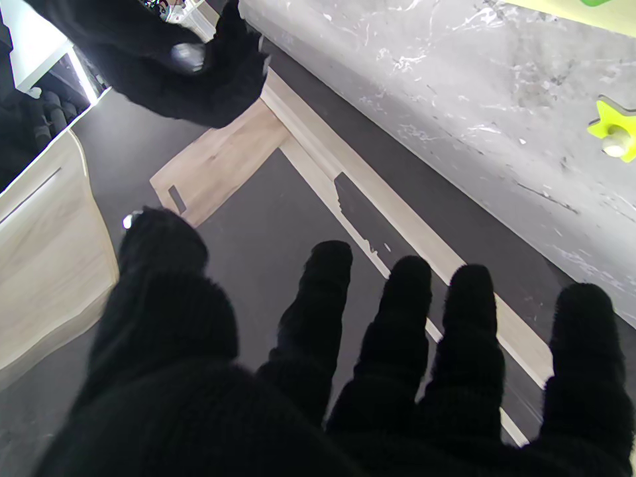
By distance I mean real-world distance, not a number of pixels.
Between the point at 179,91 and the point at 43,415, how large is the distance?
675 mm

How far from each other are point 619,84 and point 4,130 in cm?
273.2

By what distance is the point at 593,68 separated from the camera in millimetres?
168

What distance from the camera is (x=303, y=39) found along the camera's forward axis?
52.0cm

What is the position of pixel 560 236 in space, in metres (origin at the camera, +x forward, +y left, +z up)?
(0.326, -0.225, 0.002)

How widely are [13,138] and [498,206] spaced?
2.599 metres

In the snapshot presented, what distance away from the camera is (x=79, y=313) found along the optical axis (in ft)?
2.253

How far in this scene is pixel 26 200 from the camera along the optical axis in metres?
0.878

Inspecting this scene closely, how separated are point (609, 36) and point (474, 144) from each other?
0.188m

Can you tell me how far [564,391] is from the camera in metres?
0.095

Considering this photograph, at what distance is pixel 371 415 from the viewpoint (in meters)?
0.094

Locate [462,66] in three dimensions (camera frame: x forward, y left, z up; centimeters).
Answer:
(26.0, -10.6, 12.7)

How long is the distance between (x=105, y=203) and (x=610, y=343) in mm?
868

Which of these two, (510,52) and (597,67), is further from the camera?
(510,52)

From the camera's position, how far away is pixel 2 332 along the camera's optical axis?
29.31 inches

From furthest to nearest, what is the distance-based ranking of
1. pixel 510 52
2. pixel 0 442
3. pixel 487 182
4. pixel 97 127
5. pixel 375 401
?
pixel 97 127 > pixel 0 442 > pixel 487 182 > pixel 510 52 > pixel 375 401

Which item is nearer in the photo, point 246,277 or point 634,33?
point 634,33

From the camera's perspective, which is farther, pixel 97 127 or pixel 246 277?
pixel 97 127

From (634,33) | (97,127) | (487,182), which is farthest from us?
(97,127)

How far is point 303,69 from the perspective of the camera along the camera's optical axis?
2.226 feet

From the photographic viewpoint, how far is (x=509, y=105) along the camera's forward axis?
0.246 meters

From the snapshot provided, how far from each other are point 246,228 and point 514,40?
1.662 feet

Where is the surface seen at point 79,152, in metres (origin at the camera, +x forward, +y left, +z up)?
(0.866, 0.559, 0.204)
